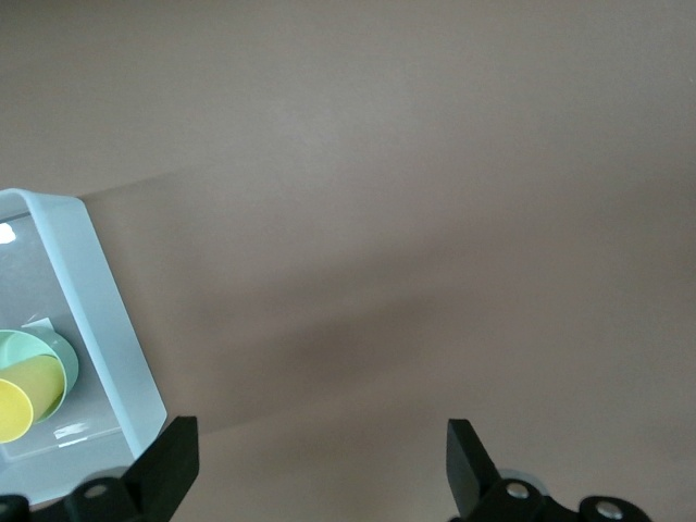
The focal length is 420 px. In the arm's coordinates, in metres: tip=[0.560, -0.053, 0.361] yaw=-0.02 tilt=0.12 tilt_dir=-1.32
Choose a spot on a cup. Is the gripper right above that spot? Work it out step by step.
Cup: at (24, 401)
Spot straight below the gripper: (333, 256)
Offset right in the image ≈ -0.330 m
Offset up in the image ≈ -0.131 m
Image right, in the arm's axes = (cos(yaw), sin(yaw)) = (cos(-0.02), sin(-0.02)) = (1.000, -0.020)
Image up, in the arm's axes = (-sin(yaw), cos(yaw)) = (0.020, 1.000)
Move = offset right × image right + offset up × image up = -0.330 × (1.000, -0.020) + (-0.131) × (0.020, 1.000) = (-0.333, -0.124) m
New position = tip + move = (0.560, -0.053) + (-0.333, -0.124) = (0.227, -0.177) m
Length of the move = √((-0.333)² + (-0.124)²) = 0.355 m
Lined up (within 0.02 m)? 0.355 ≥ 0.02, so no
